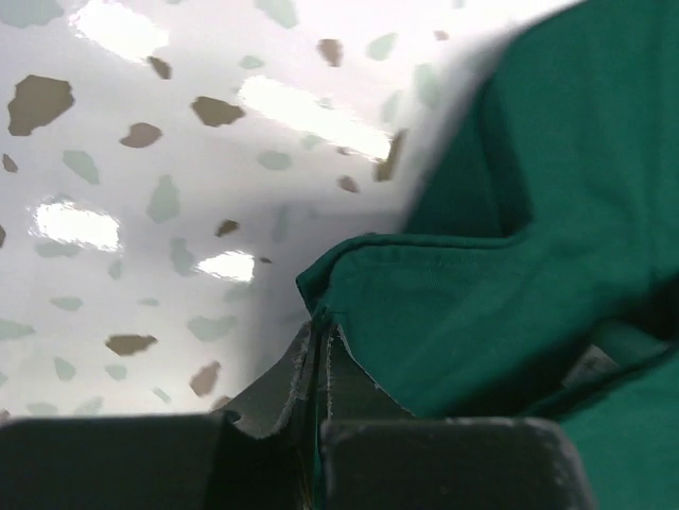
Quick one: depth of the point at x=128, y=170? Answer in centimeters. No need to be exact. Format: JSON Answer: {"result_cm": 16}
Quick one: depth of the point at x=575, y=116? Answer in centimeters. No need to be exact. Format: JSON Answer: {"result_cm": 22}
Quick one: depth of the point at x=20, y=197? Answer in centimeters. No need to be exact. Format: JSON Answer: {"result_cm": 15}
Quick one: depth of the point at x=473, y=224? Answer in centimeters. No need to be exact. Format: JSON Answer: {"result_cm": 22}
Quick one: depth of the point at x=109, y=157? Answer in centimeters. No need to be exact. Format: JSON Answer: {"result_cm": 15}
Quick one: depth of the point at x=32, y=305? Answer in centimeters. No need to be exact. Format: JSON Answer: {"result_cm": 16}
